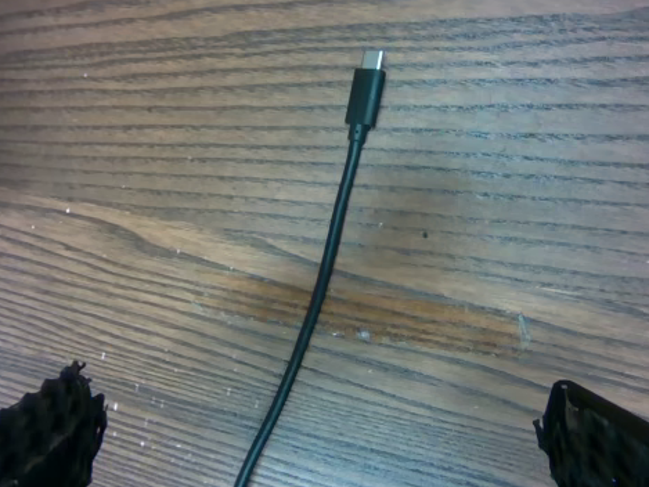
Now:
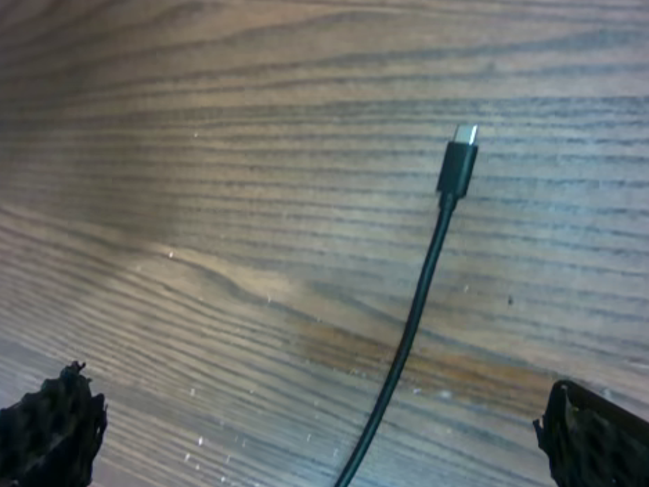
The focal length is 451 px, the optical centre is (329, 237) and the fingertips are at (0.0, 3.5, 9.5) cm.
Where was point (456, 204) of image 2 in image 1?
[366, 136]
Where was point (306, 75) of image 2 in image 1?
[203, 3]
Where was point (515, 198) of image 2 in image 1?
[426, 127]
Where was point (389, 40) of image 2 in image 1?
out of view
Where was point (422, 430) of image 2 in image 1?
[343, 373]
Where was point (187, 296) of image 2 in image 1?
[89, 254]
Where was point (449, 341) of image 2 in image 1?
[365, 280]
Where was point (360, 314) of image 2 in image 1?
[274, 260]
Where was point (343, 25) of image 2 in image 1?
out of view
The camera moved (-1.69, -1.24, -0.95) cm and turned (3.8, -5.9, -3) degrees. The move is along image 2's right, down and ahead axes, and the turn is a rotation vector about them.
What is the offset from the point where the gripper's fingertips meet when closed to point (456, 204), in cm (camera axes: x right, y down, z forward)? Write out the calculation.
Same point in image 1: (366, 136)
Lens distortion: small
Without the rotation = (366, 136) rotated by (-3.8, 5.9, 3) degrees = (417, 169)
Shift in x = 417 - 456 = -39 px
Pixels from centre = 417 - 329 = 88 px
Depth = (focal length * move right - pixels from centre * move ahead) / shift = (451 * (-1.69) - 88 * (-0.95)) / (-39) = (-762.19 - (-83.6)) / (-39) = -678.59 / (-39) = 17.4 cm
Right of the camera = (x - centre x) * depth / focal length = (456 - 329) * 17.4 / 451 = 4.9 cm
Down from the camera = (y - centre y) * depth / focal length = (204 - 237) * 17.4 / 451 = -1.3 cm
From the fingertips = (right, down, depth) - fingertips = (4.9, -1.3, 17.4) - (0.0, 3.5, 9.5) = (4.9, -4.8, 7.9) cm
Is that point where the fingertips would close? no
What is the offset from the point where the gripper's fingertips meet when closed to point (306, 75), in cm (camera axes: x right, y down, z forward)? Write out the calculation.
Same point in image 1: (203, 3)
Lens distortion: small
Without the rotation = (203, 3) rotated by (-3.8, 5.9, 3) degrees = (266, 40)
Shift in x = 266 - 306 = -40 px
Pixels from centre = 266 - 329 = -63 px
Depth = (focal length * move right - pixels from centre * move ahead) / shift = (451 * (-1.69) - (-63) * (-0.95)) / (-40) = (-762.19 - 59.85) / (-40) = -822.04 / (-40) = 20.6 cm
Right of the camera = (x - centre x) * depth / focal length = (306 - 329) * 20.6 / 451 = -1.1 cm
Down from the camera = (y - centre y) * depth / focal length = (75 - 237) * 20.6 / 451 = -7.4 cm
From the fingertips = (right, down, depth) - fingertips = (-1.1, -7.4, 20.6) - (0.0, 3.5, 9.5) = (-1.1, -10.9, 11.1) cm
Is that point where the fingertips would close? no
